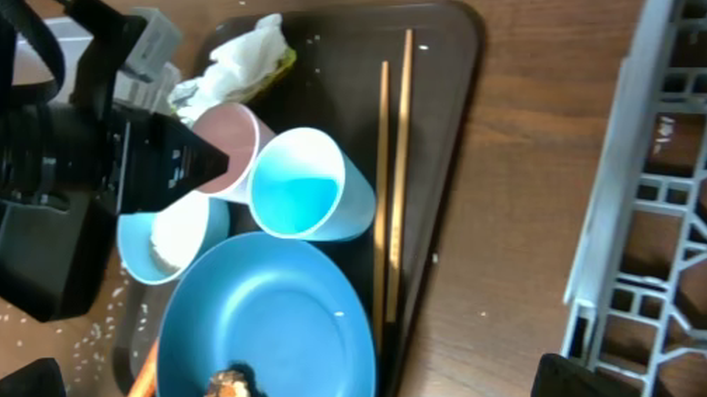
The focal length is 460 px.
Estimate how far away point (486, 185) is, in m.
0.329
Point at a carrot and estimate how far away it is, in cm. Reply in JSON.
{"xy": [142, 392], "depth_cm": 42.5}
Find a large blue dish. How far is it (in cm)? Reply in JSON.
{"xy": [267, 319], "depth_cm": 39.4}
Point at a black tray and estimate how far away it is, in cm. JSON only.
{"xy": [344, 39], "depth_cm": 41.2}
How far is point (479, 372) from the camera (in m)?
0.307
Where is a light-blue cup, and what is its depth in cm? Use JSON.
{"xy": [310, 188], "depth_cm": 35.7}
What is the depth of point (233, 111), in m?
0.352
